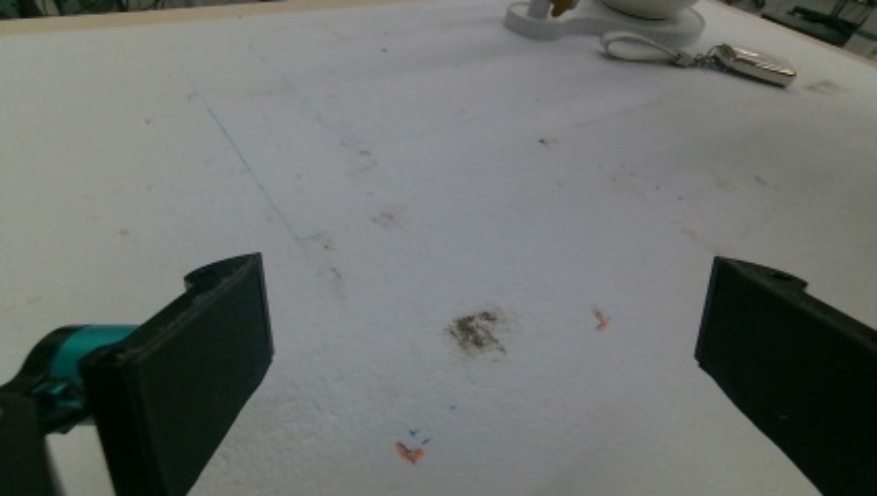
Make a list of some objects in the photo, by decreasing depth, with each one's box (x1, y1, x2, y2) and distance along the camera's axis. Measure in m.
- silver metal keychain: [602, 31, 796, 87], 0.433 m
- white round base: [505, 0, 705, 48], 0.412 m

